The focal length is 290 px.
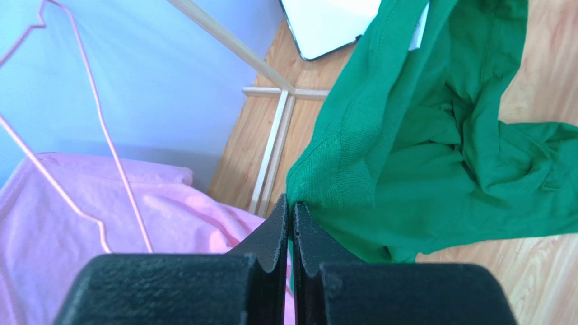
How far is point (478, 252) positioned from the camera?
43.0 cm

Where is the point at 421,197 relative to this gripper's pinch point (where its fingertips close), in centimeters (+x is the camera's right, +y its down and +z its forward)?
(17.8, 2.5, 25.2)

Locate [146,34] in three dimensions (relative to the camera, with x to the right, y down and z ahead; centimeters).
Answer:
(-25.0, -22.3, 49.4)

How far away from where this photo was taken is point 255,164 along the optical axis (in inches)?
26.17

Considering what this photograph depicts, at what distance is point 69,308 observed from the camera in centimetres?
3.1

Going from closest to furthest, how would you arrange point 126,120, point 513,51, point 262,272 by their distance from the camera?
point 262,272
point 513,51
point 126,120

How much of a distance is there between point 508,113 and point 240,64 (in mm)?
530

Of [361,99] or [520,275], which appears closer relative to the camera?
[361,99]

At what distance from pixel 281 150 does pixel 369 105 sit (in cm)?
48.9

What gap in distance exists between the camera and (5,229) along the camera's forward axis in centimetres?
30.5

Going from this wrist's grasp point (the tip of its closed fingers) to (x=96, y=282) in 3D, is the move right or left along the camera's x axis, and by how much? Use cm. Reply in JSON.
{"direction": "left", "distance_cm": 2.1}

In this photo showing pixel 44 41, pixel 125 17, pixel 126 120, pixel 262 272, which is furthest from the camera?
pixel 126 120

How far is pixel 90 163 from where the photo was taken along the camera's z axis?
406mm

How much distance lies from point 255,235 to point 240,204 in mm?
580

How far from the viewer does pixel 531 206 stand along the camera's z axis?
38.3 cm

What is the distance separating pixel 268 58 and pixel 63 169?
49.5cm

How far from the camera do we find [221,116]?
26.93 inches

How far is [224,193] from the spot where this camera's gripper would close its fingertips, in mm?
565

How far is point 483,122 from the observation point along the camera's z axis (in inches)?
15.25

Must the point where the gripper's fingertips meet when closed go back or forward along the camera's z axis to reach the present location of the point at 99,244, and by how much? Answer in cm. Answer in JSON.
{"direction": "forward", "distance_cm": 21.2}

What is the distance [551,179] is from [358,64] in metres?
0.38

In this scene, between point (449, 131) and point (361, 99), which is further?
point (449, 131)

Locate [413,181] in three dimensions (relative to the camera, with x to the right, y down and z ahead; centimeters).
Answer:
(16.5, 2.2, 40.0)

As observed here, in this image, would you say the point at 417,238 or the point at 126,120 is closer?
the point at 417,238

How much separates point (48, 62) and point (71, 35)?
50mm

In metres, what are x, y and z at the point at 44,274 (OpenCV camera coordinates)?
(-0.267, 0.118, 0.312)

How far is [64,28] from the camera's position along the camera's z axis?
40.7 cm
